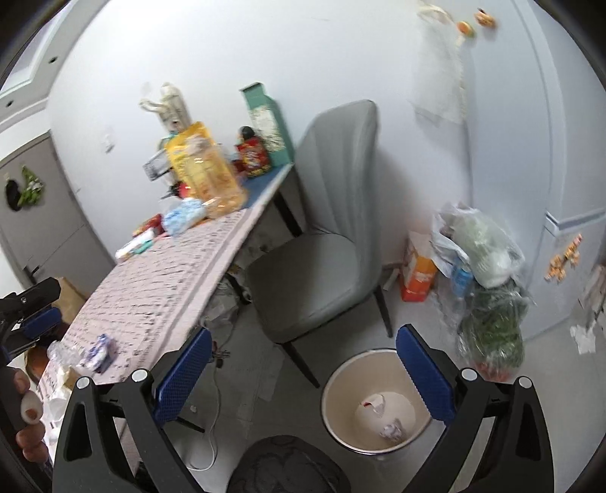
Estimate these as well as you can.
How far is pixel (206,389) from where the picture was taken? 101.1cm
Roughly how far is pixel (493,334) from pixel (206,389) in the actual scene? 129.0cm
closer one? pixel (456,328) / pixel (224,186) pixel (224,186)
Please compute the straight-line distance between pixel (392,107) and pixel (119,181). 159.2cm
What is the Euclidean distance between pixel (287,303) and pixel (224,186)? 37.9cm
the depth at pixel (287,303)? 68.9cm
